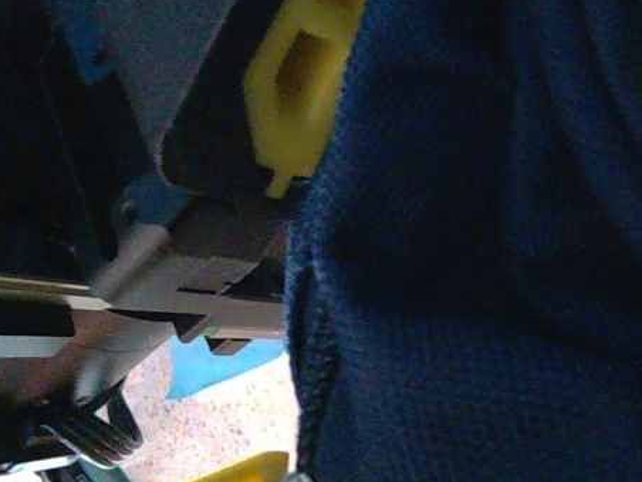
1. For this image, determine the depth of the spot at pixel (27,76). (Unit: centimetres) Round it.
roughly 8 centimetres
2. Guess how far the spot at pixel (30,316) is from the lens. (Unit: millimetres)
roughly 72 millimetres
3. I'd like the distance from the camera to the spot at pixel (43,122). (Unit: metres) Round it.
roughly 0.08 metres
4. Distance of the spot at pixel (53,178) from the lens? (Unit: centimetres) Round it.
roughly 8 centimetres
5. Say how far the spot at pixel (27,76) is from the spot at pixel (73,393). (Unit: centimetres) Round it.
roughly 6 centimetres
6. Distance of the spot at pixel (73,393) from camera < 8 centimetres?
nope
